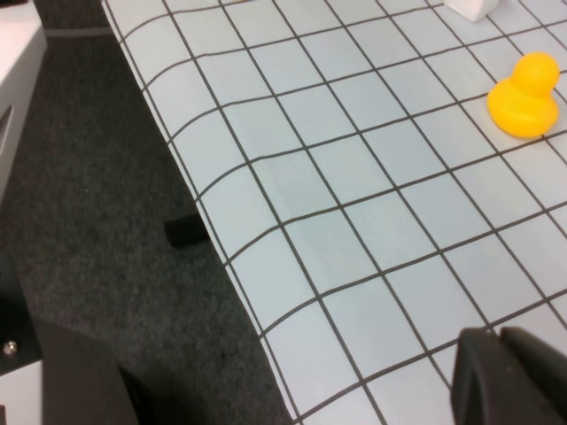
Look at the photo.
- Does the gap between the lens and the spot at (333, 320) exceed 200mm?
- Yep.
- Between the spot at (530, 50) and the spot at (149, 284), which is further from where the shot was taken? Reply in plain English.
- Probably the spot at (149, 284).
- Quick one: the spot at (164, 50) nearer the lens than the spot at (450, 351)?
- Nope.
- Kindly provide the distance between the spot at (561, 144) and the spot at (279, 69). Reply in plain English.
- Somewhere around 198mm.
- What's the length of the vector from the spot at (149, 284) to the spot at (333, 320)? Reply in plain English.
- I'd say 758mm.
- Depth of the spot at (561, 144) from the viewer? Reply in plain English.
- It's about 365mm away.
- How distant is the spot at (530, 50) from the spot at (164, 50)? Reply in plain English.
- Somewhere around 276mm.
